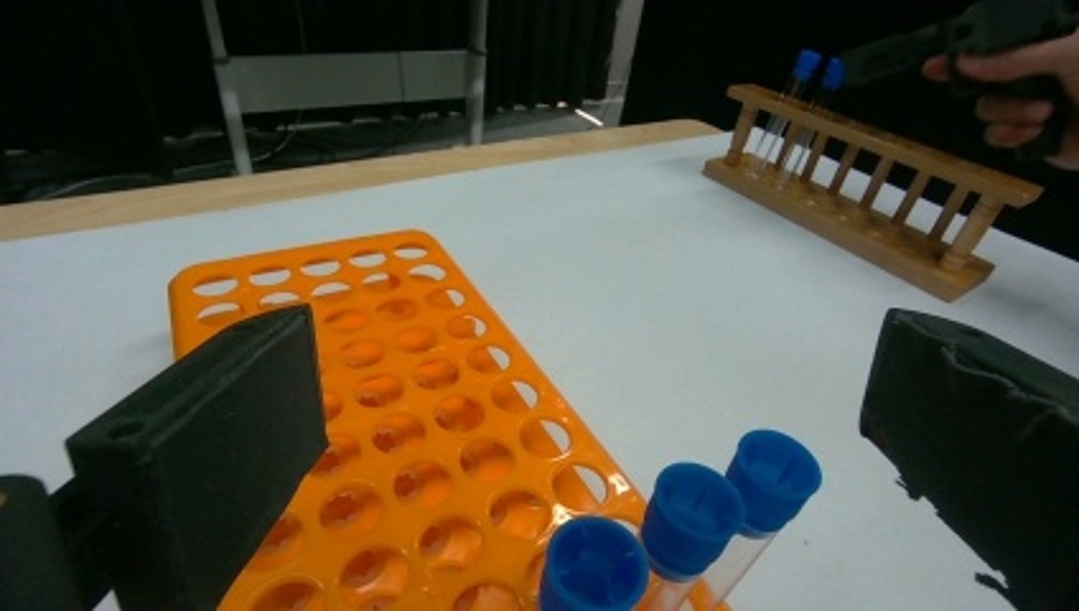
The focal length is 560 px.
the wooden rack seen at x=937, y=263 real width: 0.09 meters
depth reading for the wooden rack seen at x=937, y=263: 0.41 meters
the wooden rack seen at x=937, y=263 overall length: 0.22 meters
